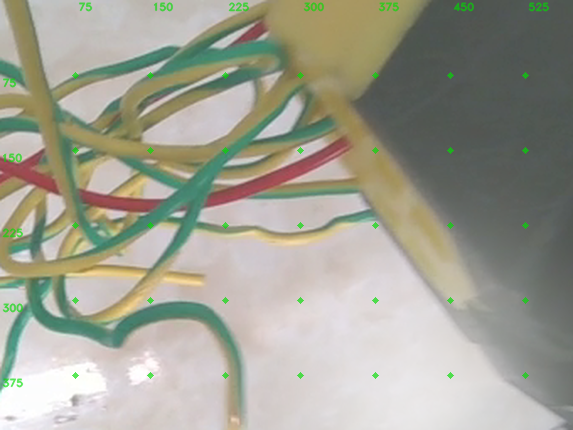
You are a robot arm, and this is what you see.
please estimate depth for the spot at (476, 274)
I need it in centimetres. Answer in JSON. {"result_cm": 8.8}
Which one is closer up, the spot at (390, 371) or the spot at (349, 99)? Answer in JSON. {"result": "spot at (349, 99)"}
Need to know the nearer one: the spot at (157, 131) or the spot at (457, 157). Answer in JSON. {"result": "spot at (457, 157)"}
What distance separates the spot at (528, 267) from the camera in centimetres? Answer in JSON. {"result_cm": 8.5}
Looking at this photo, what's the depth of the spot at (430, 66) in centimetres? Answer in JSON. {"result_cm": 9.4}
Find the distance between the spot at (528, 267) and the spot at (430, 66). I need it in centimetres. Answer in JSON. {"result_cm": 3.0}
